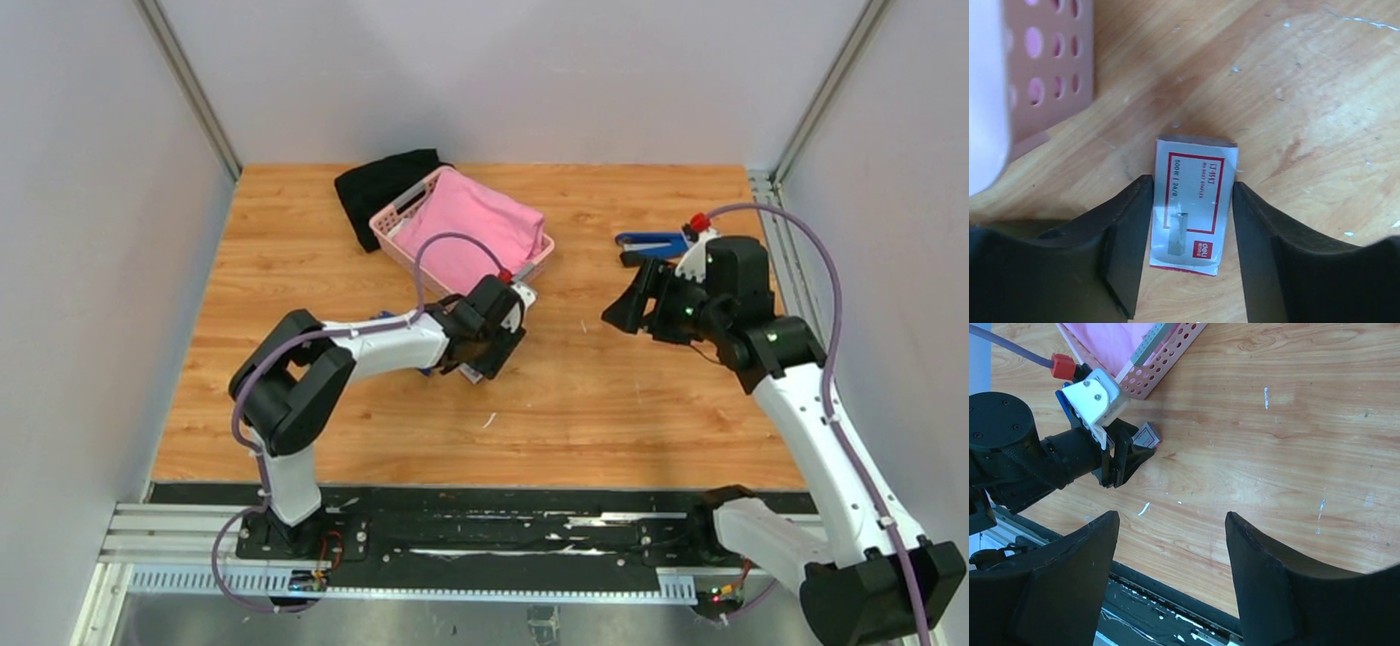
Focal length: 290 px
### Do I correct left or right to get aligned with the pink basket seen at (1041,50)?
left

